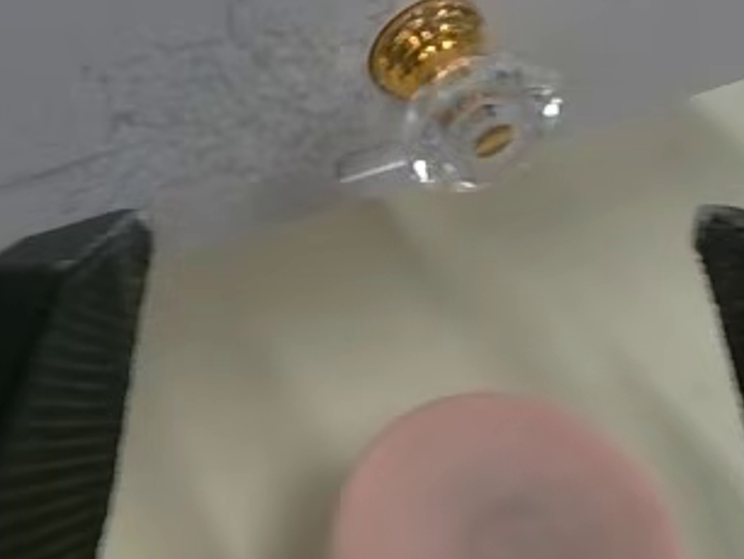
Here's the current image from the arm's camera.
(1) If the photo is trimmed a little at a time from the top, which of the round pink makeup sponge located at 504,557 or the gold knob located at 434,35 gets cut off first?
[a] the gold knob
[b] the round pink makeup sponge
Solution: a
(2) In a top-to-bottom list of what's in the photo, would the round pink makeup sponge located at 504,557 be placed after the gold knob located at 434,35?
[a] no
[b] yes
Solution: b
